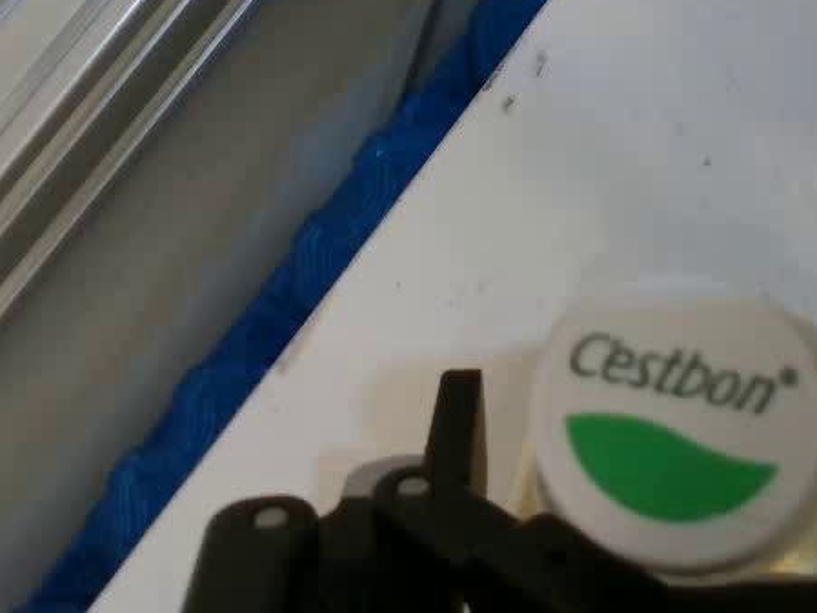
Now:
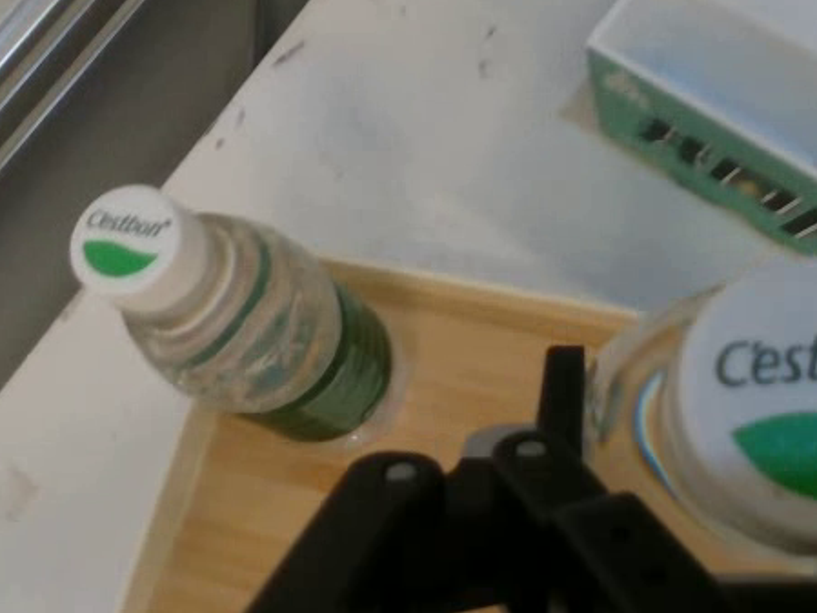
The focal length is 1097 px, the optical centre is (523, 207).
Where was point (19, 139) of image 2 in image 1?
[187, 70]
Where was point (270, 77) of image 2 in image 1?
[581, 0]
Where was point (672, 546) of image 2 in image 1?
on the gripper
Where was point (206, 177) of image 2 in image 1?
[489, 154]
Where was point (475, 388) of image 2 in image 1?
out of view
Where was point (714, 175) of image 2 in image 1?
out of view
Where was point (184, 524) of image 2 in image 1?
out of view
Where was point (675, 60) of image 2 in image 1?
out of view
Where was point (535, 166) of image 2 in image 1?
out of view
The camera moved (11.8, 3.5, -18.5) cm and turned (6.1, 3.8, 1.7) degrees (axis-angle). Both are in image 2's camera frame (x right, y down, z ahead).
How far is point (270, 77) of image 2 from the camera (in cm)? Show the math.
Match in image 1: (581, 0)
Lens distortion: small
Without the rotation = (581, 0) rotated by (-6.1, -3.8, -1.7) degrees = (503, 119)
Shift in x = 503 - 270 = 233 px
Pixels from centre = 503 - 523 = -20 px
Depth = (focal length * move right - pixels from centre * move ahead) / shift = (1097 * 11.8 - (-20) * (-18.5)) / 233 = (12944.6 - 370) / 233 = 12574.6 / 233 = 54.0 cm
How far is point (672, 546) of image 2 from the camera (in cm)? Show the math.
Match in image 1: it moves with the camera, so can't triangulate
Depth by eye ~ 10.6 cm
